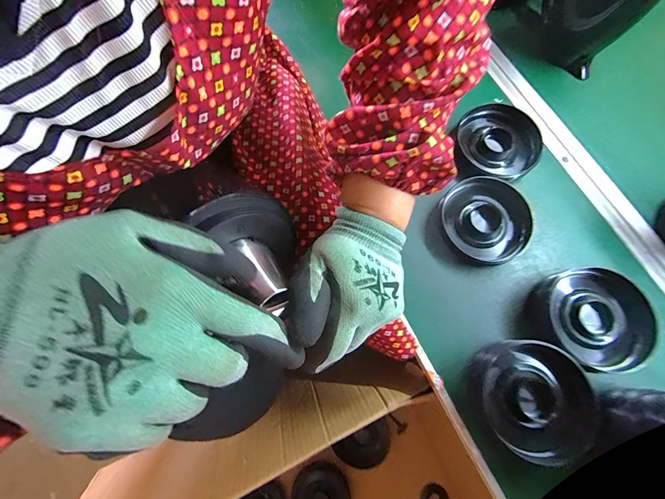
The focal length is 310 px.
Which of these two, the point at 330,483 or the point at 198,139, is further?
the point at 330,483

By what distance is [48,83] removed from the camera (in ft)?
0.502

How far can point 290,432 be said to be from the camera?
43.7 cm

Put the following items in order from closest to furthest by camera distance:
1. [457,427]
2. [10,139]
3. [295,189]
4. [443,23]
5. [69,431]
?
[69,431] → [10,139] → [443,23] → [295,189] → [457,427]

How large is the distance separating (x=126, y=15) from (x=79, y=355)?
15.2cm

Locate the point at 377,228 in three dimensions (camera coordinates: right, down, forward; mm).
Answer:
(36, -17, 249)

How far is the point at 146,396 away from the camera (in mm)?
132

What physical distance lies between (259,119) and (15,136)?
0.760ft

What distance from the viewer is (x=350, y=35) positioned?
0.226 metres

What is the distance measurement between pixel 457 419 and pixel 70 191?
1.423 ft

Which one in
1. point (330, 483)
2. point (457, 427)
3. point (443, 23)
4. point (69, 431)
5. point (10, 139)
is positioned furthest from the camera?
point (330, 483)

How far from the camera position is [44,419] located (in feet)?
0.384

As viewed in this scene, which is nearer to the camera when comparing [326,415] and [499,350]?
[499,350]

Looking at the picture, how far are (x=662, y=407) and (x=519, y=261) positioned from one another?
8.23 inches

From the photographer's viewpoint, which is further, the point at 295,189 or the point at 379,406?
the point at 379,406

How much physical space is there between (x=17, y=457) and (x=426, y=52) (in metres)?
1.689

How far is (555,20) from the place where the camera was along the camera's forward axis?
513 millimetres

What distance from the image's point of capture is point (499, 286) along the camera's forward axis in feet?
1.385

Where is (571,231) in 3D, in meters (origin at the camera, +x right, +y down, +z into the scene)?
(0.346, -0.026, 0.450)

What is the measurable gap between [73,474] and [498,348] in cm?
146.1

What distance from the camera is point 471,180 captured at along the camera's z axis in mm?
451

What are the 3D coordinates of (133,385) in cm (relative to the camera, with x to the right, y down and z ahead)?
(-8.0, 5.5, 12.5)

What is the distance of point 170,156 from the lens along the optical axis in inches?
7.66
